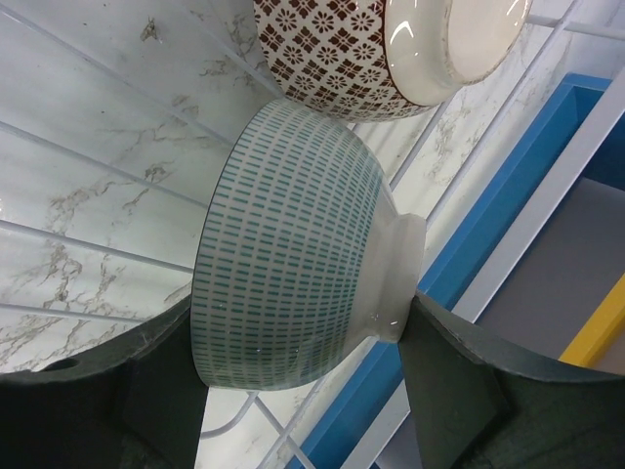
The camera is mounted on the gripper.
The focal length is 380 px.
Checking: how far is the spot at column 405, row 127 from the spot at column 93, row 146?
1. 7.4 inches 2. 13.3 inches
1. 7.4 inches
Checking: how far is the spot at column 169, row 250 from the spot at column 330, row 219?
1. 4.6 inches 2. 8.6 inches 3. 16.2 inches
1. 4.6 inches
Checking: how far is the spot at column 405, row 87 from the spot at column 425, row 318?
1. 3.2 inches 2. 1.5 inches
1. 3.2 inches
Of the spot at column 330, row 219 and the spot at column 169, row 250, which one is farther from the camera?
1. the spot at column 169, row 250 2. the spot at column 330, row 219
1. the spot at column 169, row 250
Between the spot at column 93, row 146 and the spot at column 554, row 309, which is at greater depth?
1. the spot at column 554, row 309 2. the spot at column 93, row 146
1. the spot at column 554, row 309
Camera-wise, the spot at column 405, row 127 or the spot at column 405, row 87, which is closer?
1. the spot at column 405, row 127 2. the spot at column 405, row 87
2. the spot at column 405, row 87
